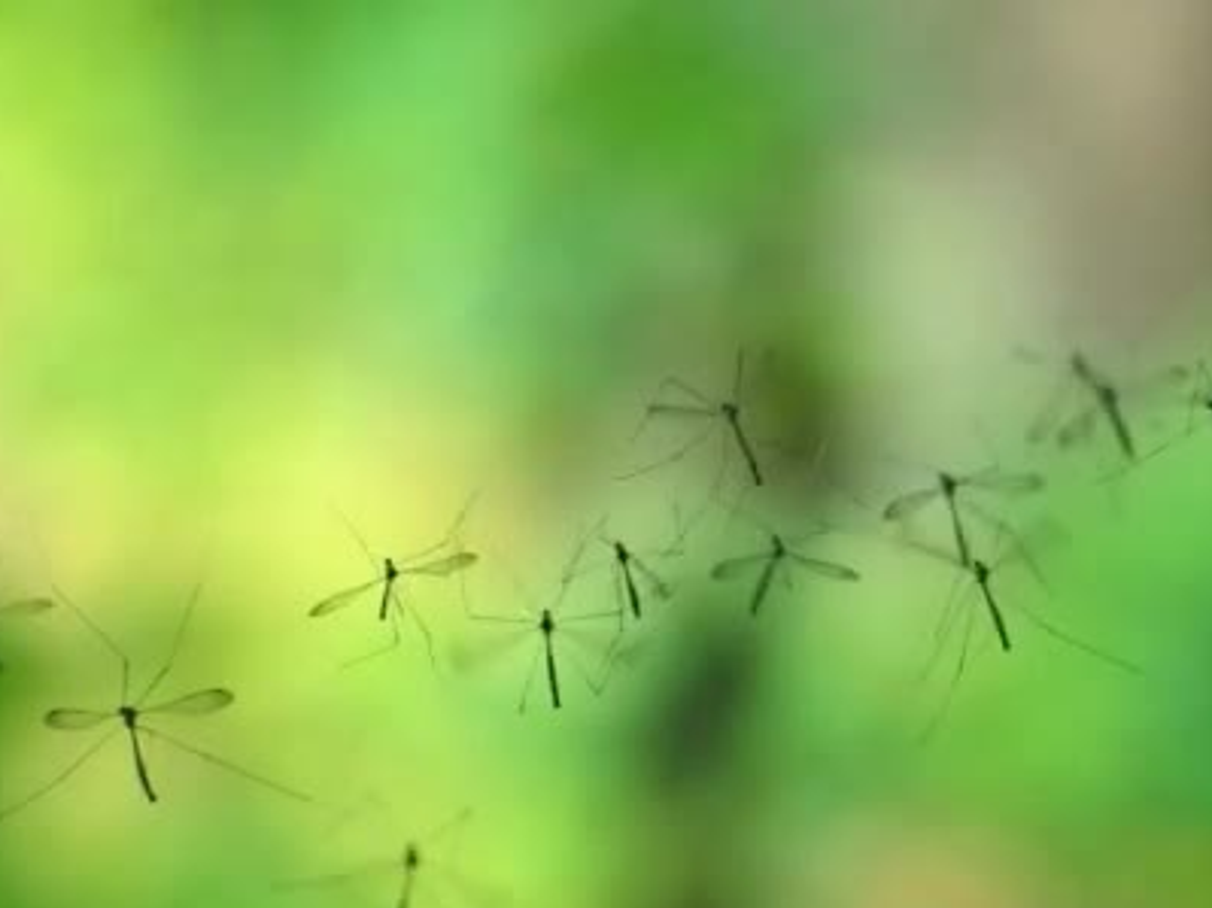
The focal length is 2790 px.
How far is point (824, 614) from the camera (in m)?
0.39
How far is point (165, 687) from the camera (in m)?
0.40
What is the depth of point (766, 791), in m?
0.40
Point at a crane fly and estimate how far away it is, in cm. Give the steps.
Pixel: (138, 721)
Endpoints: (44, 724), (232, 703)
Apparent size = sqrt((232 - 44)^2 + (724 - 703)^2) = 189 px
Real size: about 2.7 cm
Depth = focal length * real size / apparent size = 2790 * 2.7 / 189 = 39.9 cm
